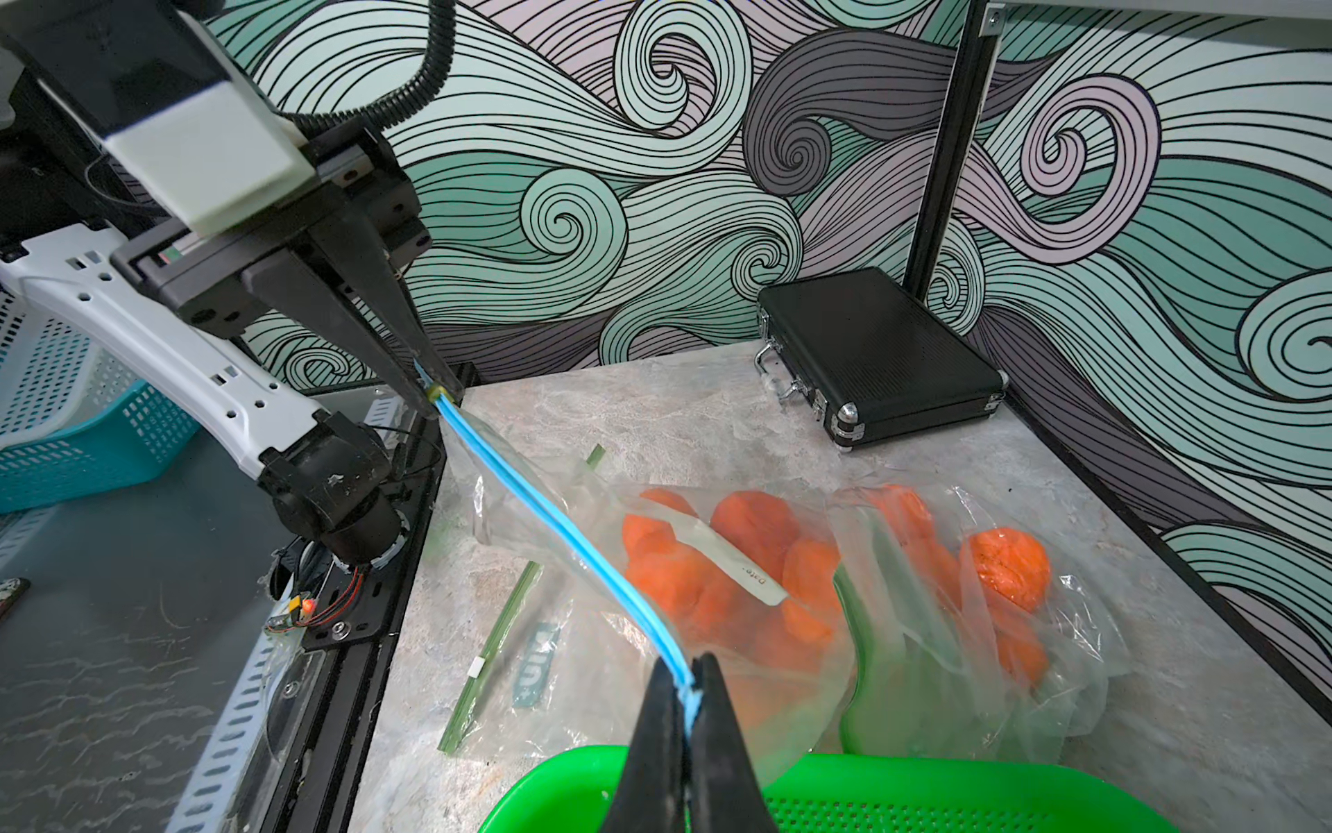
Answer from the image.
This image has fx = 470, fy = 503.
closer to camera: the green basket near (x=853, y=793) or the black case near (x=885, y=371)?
The green basket is nearer the lens.
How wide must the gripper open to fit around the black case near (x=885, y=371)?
Best guess: 11.8 inches.
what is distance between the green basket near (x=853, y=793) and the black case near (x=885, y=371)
My estimate is 16.3 inches.
